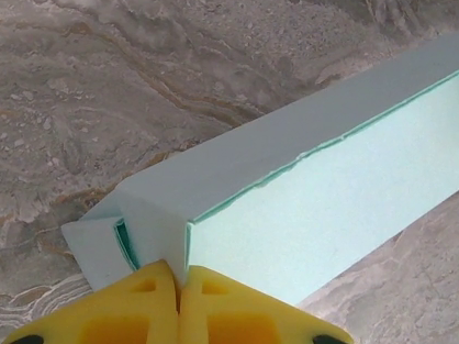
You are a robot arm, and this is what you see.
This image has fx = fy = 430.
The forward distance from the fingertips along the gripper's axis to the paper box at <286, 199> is 33 millimetres.
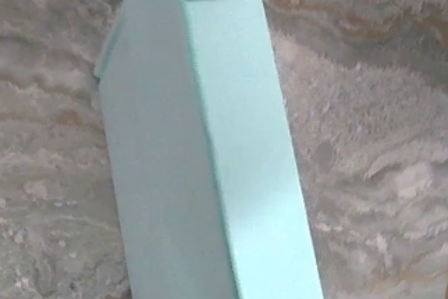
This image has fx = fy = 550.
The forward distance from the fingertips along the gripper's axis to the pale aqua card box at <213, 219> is 24 millimetres.
